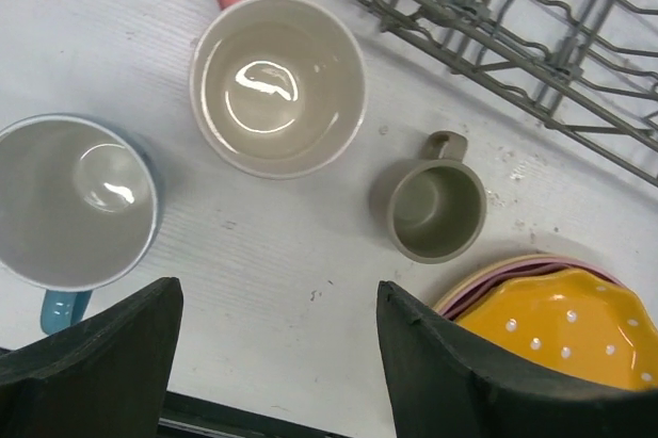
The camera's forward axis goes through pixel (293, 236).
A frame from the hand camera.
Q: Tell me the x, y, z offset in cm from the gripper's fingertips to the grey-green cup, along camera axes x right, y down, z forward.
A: (10.0, -5.0, 18.0)
